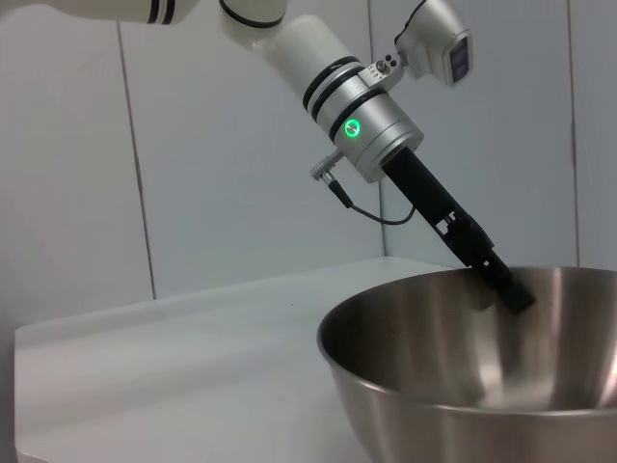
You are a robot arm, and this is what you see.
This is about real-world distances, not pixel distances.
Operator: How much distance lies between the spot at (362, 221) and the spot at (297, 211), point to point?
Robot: 5 inches
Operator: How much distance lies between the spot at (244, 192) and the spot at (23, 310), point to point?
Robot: 14 inches
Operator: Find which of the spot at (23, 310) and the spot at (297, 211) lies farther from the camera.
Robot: the spot at (297, 211)
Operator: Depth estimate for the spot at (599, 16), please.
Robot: 24 inches
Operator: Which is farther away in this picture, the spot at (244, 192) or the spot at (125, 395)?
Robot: the spot at (244, 192)
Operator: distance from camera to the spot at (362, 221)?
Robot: 40 inches
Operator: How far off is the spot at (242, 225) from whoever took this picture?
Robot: 36 inches
